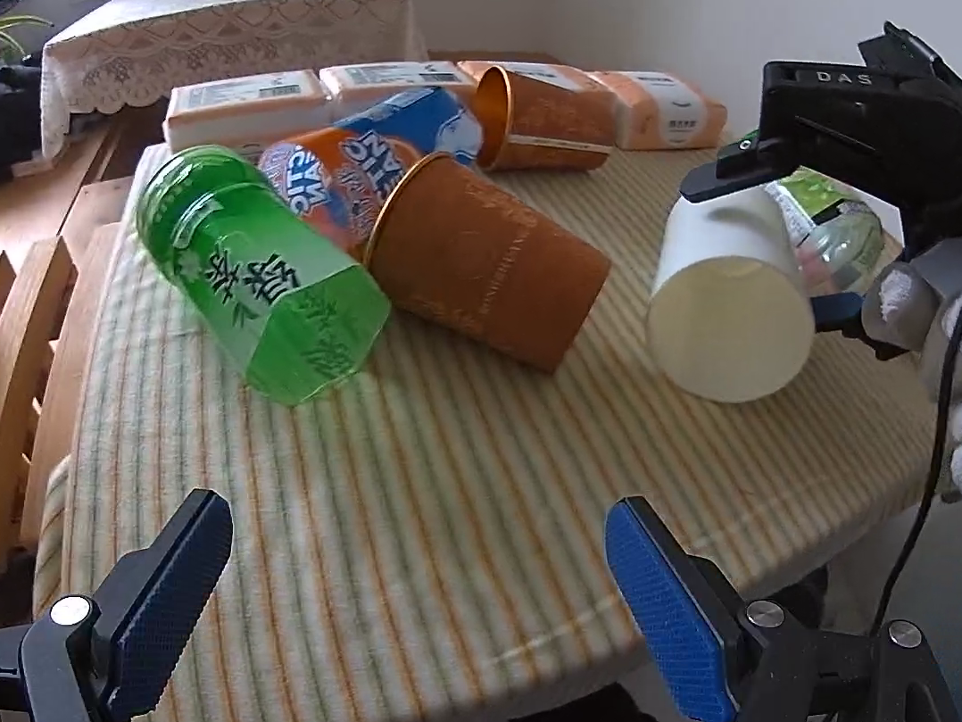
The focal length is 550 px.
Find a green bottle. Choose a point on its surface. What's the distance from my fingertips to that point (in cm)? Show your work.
Where the fingertips would meet: pixel (419, 487), depth ≈ 13.1 cm
Green bottle: pixel (290, 305), depth ≈ 17.7 cm
Ahead = object depth - fingertip depth = 17.7 - 13.1 = 4.6 cm
Right of the fingertips ≈ -4.2 cm
Down from the fingertips ≈ -4.7 cm
Total distance = sqrt(ahead^2 + right^2 + down^2) = sqrt(4.6^2 + (-4.2)^2 + (-4.7)^2) = 7.8 cm
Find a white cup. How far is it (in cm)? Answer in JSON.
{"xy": [731, 318], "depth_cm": 19.6}
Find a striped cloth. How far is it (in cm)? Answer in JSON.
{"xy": [414, 584], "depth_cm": 16.4}
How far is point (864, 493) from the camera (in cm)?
18.7
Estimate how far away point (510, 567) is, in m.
0.169
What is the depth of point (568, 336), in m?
0.205
